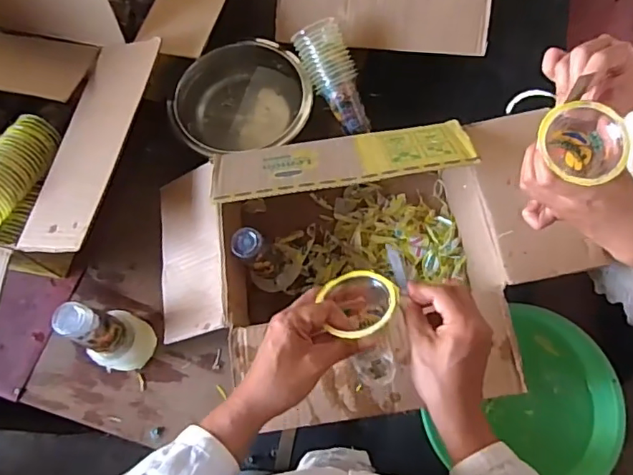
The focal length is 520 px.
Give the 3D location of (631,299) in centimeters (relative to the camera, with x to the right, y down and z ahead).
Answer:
(39.3, 7.7, 64.4)

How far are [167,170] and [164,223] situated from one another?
0.20 meters

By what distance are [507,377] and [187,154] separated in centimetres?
63.3

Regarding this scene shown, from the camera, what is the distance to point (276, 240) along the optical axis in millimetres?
784

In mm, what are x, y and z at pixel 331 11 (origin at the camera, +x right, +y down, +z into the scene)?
(23, -355, 823)

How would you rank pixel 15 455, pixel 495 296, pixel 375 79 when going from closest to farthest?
pixel 495 296, pixel 375 79, pixel 15 455

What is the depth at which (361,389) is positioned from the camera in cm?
59.6

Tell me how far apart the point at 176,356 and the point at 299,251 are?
232mm

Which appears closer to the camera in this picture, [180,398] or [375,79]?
[180,398]

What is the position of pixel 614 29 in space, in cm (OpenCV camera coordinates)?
(51.4, -35.9, 89.3)

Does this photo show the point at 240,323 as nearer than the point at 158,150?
Yes

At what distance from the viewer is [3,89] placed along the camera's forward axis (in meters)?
0.77

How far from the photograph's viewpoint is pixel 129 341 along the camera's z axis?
0.70 meters

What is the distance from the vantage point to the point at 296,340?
455mm

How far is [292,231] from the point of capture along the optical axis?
0.81 m

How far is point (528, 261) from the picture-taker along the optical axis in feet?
2.09

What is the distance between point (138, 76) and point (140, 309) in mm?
334

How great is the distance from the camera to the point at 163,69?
877mm

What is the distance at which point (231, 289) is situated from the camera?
654 mm

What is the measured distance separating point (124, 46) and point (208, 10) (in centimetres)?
13.4

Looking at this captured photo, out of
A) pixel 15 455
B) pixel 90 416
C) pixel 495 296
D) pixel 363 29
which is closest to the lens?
pixel 495 296

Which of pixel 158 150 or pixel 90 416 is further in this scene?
pixel 158 150

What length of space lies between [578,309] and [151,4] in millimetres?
891
